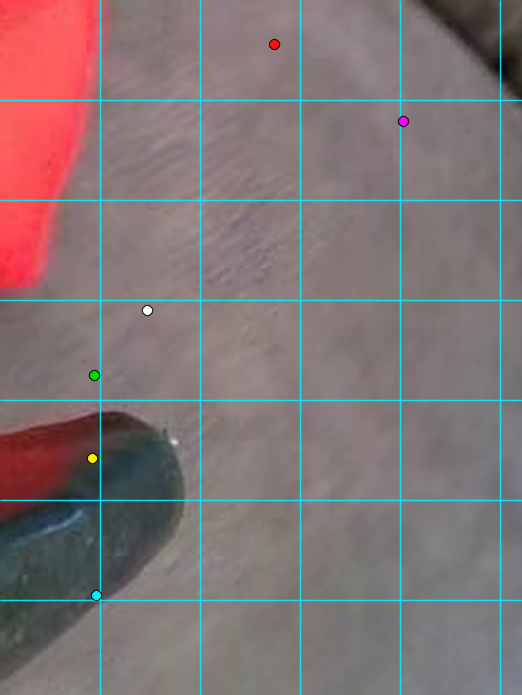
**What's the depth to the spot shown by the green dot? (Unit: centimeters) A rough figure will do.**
Looks like 25cm.

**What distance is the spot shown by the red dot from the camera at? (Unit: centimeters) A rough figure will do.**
About 31cm from the camera.

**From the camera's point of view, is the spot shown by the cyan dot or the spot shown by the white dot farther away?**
The spot shown by the white dot lies farther out.

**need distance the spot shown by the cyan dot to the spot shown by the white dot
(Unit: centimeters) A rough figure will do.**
roughly 18cm

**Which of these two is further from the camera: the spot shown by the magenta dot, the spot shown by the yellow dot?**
I think the spot shown by the magenta dot.

